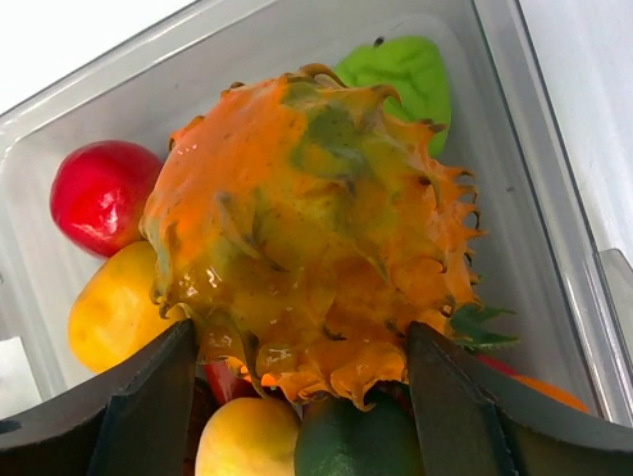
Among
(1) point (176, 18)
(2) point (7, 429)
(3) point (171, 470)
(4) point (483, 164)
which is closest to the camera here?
(2) point (7, 429)

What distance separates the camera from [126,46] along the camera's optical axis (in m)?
0.26

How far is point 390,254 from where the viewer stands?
0.14 metres

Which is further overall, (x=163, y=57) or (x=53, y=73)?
(x=53, y=73)

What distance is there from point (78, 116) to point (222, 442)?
0.20 meters

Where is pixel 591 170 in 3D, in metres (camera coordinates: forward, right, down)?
(0.278, 0.150, -0.037)

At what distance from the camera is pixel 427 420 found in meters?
0.12

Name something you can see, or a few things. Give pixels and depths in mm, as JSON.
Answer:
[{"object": "tub", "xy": [533, 146], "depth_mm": 206}, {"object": "spiky orange fruit", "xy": [315, 236], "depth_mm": 128}]

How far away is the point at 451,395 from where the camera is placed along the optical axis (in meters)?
0.10

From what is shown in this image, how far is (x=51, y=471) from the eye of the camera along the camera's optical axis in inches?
2.39

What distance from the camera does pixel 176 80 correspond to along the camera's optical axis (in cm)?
27.6

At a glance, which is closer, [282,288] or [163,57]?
[282,288]

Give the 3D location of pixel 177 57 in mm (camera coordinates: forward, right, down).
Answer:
(256, -70, -91)

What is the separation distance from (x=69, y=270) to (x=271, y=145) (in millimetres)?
235

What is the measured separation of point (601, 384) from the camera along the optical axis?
8.06 inches

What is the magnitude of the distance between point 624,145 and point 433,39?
11.8cm

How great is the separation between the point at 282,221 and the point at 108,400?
0.201ft

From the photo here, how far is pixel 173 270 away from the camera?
138mm
